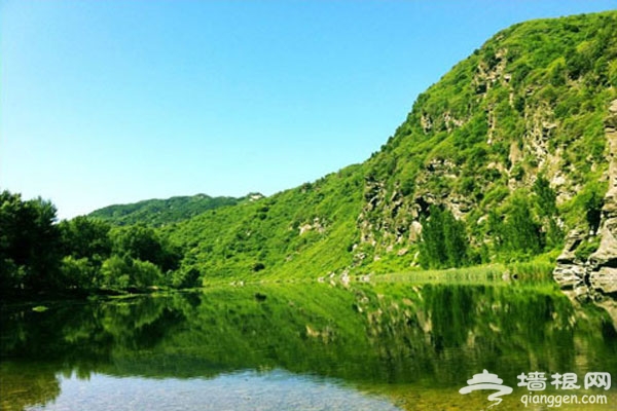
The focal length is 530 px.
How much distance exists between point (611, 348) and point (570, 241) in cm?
4896

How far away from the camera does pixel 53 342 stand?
39812 mm

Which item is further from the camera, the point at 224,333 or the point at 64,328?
the point at 64,328

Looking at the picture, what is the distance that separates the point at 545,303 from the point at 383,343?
22316 millimetres

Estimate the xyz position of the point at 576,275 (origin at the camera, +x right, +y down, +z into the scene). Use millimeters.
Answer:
(33338, 8767, 66375)

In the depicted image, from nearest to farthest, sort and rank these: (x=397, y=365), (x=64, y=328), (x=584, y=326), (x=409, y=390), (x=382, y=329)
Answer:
(x=409, y=390) → (x=397, y=365) → (x=584, y=326) → (x=382, y=329) → (x=64, y=328)

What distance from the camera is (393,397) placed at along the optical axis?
1875 centimetres

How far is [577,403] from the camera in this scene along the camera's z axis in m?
16.8

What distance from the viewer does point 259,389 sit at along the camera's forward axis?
2167 centimetres

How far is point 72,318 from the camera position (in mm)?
62312

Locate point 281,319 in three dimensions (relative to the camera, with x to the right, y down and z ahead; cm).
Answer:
(-262, 1093, 5128)

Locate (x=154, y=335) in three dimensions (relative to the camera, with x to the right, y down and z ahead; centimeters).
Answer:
(-1241, 1050, 4306)

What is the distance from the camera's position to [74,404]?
2088 cm

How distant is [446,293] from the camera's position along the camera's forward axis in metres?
72.1

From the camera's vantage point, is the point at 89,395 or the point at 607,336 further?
the point at 607,336

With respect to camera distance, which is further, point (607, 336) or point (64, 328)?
point (64, 328)

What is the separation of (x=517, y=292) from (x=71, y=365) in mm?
49363

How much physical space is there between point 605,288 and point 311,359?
41.8 m

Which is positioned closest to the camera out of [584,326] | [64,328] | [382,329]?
[584,326]

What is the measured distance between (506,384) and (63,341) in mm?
33533

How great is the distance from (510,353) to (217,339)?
21.6 metres

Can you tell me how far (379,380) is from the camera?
21.4m

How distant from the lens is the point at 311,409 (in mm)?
18094
